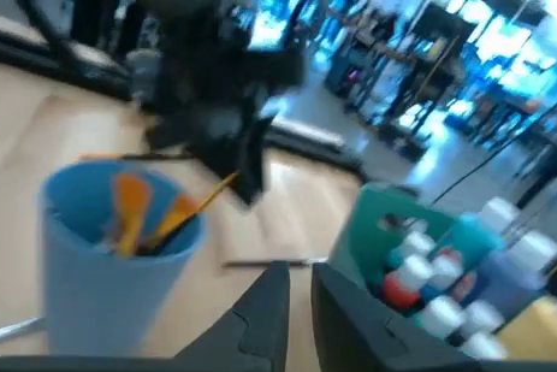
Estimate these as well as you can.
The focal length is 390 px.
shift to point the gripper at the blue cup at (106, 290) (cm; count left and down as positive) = 9.1, 4.6
